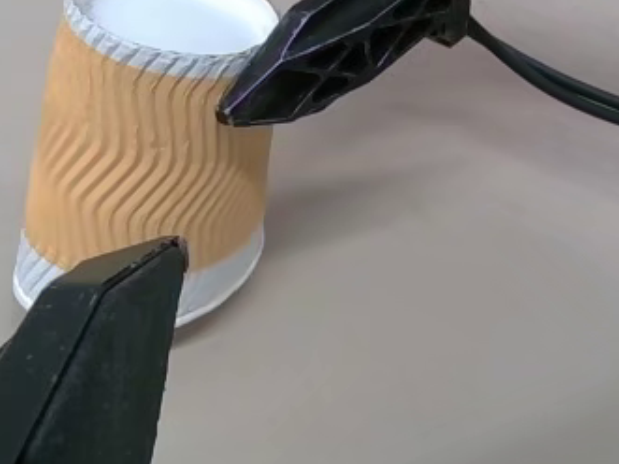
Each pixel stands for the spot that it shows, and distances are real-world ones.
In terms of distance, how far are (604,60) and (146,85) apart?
0.275 m

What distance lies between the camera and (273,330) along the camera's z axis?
236 millimetres

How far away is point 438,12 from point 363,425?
0.119 metres

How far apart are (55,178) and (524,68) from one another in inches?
9.30

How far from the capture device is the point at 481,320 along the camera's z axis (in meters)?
0.251

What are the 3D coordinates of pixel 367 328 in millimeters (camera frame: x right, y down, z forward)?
(19, 31, 242)

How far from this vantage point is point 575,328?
254mm

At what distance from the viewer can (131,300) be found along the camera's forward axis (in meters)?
0.086

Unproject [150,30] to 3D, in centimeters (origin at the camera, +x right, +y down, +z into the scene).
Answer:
(-4.0, -5.1, 19.0)

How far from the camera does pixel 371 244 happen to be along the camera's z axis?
26.7cm

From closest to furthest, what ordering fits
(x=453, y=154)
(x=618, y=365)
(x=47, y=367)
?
(x=47, y=367), (x=618, y=365), (x=453, y=154)

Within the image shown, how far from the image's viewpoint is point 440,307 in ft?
0.826

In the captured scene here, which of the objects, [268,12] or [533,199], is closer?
[268,12]

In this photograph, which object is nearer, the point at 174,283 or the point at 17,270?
the point at 174,283

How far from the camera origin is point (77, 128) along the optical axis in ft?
0.632

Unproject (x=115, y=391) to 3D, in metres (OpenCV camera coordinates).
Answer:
(-0.020, 0.017, 0.079)

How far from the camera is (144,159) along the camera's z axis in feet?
0.632

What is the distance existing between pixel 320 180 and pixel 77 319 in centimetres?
21.1

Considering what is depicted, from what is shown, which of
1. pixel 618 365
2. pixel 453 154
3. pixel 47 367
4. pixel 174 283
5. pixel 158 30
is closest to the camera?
pixel 47 367

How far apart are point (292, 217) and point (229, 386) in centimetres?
7.2

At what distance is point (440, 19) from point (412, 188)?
97mm

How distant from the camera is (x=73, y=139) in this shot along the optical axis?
19.5cm

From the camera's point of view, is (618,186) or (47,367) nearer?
(47,367)
